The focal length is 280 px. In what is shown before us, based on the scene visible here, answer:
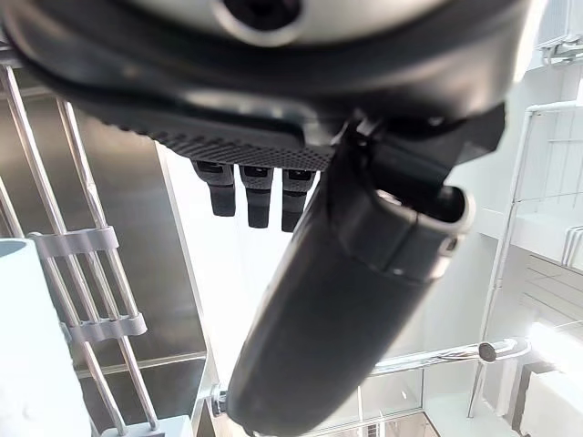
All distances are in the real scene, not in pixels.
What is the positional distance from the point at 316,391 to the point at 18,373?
14.2 cm

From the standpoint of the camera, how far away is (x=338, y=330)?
0.064 meters

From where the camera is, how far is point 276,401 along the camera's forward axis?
77 mm

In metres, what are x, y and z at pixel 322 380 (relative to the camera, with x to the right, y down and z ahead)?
(0.004, 0.039, 0.071)

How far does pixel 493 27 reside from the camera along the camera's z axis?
0.038 meters

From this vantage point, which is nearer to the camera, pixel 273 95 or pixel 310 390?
pixel 273 95

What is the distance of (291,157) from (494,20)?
56mm

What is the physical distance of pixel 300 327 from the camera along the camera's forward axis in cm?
6.5

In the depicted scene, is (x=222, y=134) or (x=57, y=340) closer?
(x=222, y=134)

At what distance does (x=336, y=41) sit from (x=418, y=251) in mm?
38

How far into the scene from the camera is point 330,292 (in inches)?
2.38

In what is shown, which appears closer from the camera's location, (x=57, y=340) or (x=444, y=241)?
(x=444, y=241)

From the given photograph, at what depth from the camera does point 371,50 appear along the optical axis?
0.040m

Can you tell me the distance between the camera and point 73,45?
0.040 meters

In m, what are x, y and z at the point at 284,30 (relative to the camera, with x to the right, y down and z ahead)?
(-0.003, -0.028, 0.039)

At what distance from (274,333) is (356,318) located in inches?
0.83

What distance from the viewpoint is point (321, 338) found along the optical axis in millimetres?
65

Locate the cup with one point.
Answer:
(32, 350)
